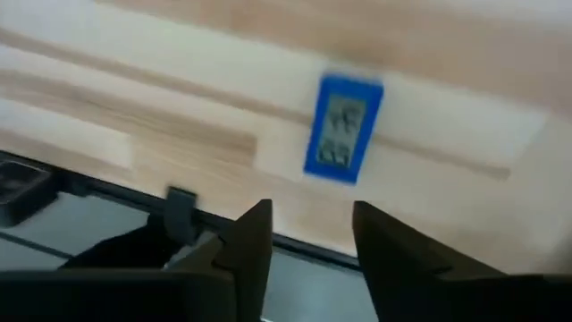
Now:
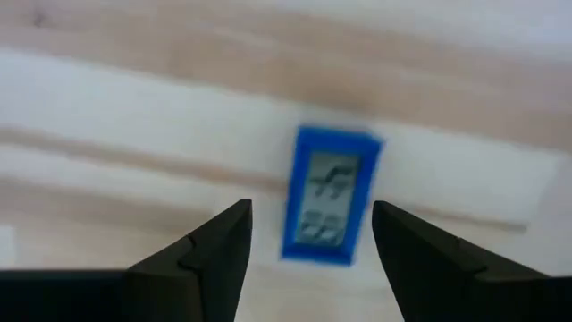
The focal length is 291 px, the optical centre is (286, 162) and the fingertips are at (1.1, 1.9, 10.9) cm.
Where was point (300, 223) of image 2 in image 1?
[320, 149]
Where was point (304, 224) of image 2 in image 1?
[323, 150]
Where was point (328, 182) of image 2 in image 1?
[341, 119]
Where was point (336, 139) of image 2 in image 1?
[349, 86]
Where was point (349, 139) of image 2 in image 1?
[360, 87]
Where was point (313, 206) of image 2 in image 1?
[329, 136]
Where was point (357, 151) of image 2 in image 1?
[364, 97]
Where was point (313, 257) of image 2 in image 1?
[328, 175]
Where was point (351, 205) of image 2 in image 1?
[358, 138]
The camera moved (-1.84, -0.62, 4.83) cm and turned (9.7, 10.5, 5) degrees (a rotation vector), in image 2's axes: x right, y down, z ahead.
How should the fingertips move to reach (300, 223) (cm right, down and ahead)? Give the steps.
Same point in image 1: (320, 149)
Lens distortion: small
Corrected for the turn = (320, 149) rotated by (-9.7, -10.5, -5) degrees = (267, 198)
Disparity in x = 267 - 300 = -33 px
Pixels from centre = 267 - 286 = -19 px
Depth = (focal length * move right - pixels from centre * move ahead) / disparity = (291 * (-1.84) - (-19) * 4.83) / (-33) = (-535.44 - (-91.77)) / (-33) = -443.67 / (-33) = 13.4 cm
Right of the camera = (x - centre x) * depth / focal length = (300 - 286) * 13.4 / 291 = 0.6 cm
Down from the camera = (y - centre y) * depth / focal length = (223 - 162) * 13.4 / 291 = 2.8 cm
Offset = (right, down, depth) - fingertips = (0.6, 2.8, 13.4) - (1.1, 1.9, 10.9) = (-0.5, 0.9, 2.5) cm
Would closing now pinch that exact spot? no
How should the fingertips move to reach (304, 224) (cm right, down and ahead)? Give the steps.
Same point in image 1: (323, 150)
Lens distortion: small
Corrected for the turn = (323, 150) rotated by (-9.7, -10.5, -5) degrees = (270, 199)
Disparity in x = 270 - 304 = -34 px
Pixels from centre = 270 - 286 = -16 px
Depth = (focal length * move right - pixels from centre * move ahead) / disparity = (291 * (-1.84) - (-16) * 4.83) / (-34) = (-535.44 - (-77.28)) / (-34) = -458.16 / (-34) = 13.5 cm
Right of the camera = (x - centre x) * depth / focal length = (304 - 286) * 13.5 / 291 = 0.8 cm
Down from the camera = (y - centre y) * depth / focal length = (224 - 162) * 13.5 / 291 = 2.9 cm
Offset = (right, down, depth) - fingertips = (0.8, 2.9, 13.5) - (1.1, 1.9, 10.9) = (-0.3, 1.0, 2.6) cm
Would closing now pinch that exact spot? no
